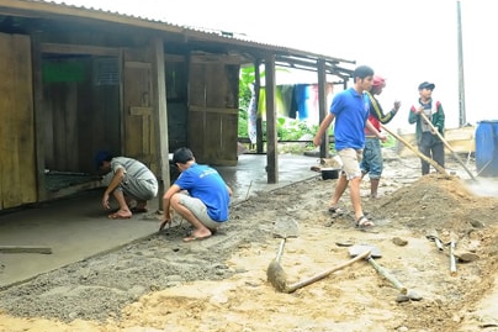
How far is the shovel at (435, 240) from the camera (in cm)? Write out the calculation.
Opposite edges: (429, 230), (441, 251)
Real size ≈ 28.1 cm
Apparent size = √((441 - 429)² + (251 - 230)²) = 24 px
Focal length ≈ 610 px
Depth = focal length × real size / apparent size = 610 × 28.1 / 24 = 714.2 cm
